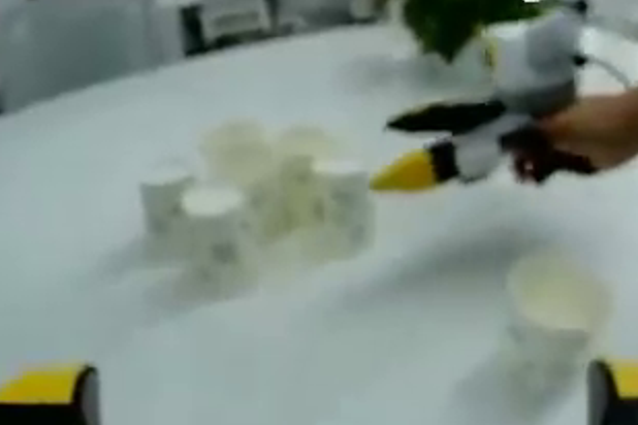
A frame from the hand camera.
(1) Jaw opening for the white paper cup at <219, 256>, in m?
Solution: About 0.058 meters, judging by the image.
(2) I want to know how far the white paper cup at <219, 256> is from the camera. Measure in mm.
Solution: About 340 millimeters from the camera.
